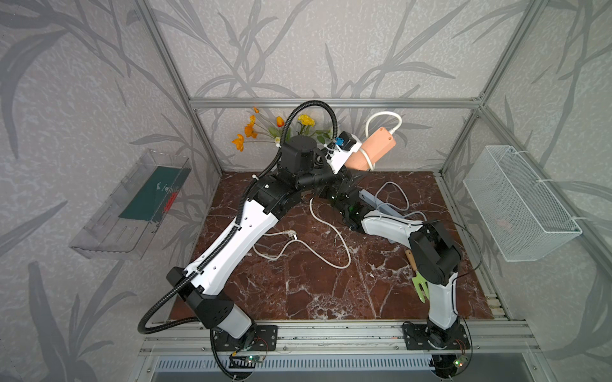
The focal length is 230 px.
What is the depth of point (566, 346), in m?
0.659
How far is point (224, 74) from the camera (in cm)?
88.8
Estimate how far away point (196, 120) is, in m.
1.000
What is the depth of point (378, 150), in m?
0.561
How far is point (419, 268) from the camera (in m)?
0.549
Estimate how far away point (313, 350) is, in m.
0.741
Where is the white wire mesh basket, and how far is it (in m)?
(528, 226), 0.626 m
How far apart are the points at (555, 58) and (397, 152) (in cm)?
61.8
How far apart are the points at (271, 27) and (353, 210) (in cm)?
66.1
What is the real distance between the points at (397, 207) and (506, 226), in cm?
39.5
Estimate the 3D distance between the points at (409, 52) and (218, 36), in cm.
66.7
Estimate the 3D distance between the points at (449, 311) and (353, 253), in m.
0.398
